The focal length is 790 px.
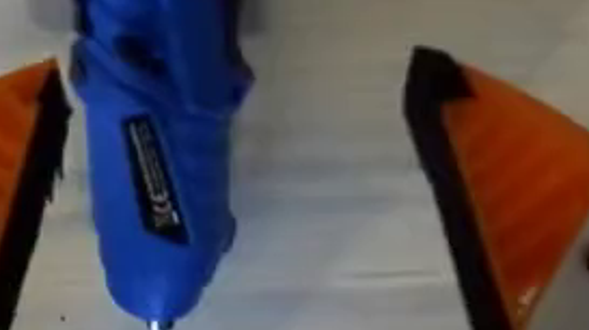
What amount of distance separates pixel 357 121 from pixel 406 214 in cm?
4.9

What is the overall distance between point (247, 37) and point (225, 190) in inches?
2.06

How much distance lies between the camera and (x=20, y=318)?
322 millimetres

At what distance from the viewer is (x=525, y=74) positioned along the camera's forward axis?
0.951 ft

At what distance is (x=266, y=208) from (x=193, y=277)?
0.052 meters

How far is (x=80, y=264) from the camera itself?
0.310 m

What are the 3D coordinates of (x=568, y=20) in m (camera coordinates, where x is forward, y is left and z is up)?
(0.281, -0.095, 0.051)

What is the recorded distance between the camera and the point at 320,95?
28.3cm

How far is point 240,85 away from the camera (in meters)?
0.239

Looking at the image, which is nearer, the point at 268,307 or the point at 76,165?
the point at 76,165

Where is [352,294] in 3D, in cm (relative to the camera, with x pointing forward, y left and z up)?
(33.9, -2.3, -5.3)

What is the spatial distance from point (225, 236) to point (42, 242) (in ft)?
0.264

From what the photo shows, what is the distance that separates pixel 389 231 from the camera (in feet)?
1.059

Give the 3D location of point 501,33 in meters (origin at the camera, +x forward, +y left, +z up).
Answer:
(0.279, -0.072, 0.046)

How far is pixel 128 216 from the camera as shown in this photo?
249 mm

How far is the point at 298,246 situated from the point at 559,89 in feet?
0.378

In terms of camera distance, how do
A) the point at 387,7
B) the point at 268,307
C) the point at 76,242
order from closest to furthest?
the point at 387,7 → the point at 76,242 → the point at 268,307

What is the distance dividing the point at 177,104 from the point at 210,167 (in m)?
0.026

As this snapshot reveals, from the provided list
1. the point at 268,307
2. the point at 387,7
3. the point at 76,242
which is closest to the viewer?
the point at 387,7

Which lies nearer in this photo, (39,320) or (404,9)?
(404,9)

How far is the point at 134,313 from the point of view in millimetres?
273

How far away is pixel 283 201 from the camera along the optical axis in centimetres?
30.7

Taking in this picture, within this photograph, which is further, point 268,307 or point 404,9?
point 268,307
